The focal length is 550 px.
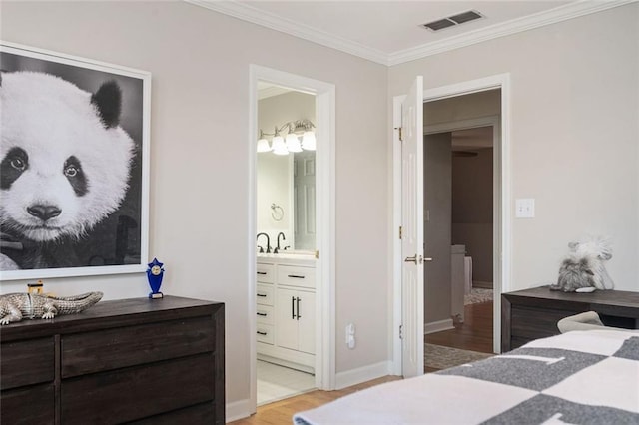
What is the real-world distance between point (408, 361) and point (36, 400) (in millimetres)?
2599

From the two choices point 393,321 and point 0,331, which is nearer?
point 0,331

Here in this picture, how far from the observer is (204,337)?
104 inches

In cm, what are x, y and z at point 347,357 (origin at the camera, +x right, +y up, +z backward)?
(21, -107, -409)

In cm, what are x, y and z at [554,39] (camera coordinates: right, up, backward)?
(149, 110, -351)

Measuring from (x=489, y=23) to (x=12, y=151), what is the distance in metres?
2.94

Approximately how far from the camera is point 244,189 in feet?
11.2

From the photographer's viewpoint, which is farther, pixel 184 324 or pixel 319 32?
pixel 319 32

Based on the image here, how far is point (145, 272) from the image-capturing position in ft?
9.50

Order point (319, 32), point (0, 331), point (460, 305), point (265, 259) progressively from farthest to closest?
point (460, 305), point (265, 259), point (319, 32), point (0, 331)

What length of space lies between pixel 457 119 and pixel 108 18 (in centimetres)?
359

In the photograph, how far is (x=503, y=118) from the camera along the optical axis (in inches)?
147

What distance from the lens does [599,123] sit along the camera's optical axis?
330cm

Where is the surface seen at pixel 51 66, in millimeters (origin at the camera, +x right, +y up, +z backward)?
(-1240, 677, -2564)

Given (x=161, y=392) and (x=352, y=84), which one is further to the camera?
(x=352, y=84)

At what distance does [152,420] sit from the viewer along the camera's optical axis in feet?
7.92

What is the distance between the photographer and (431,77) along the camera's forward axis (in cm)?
416

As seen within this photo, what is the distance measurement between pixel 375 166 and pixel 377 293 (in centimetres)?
99

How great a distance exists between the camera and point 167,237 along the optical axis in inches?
119

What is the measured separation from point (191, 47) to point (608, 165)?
2.52 meters

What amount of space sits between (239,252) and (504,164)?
1.85 m

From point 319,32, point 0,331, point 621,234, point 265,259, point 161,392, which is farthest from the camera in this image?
point 265,259

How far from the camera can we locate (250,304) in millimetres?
3412
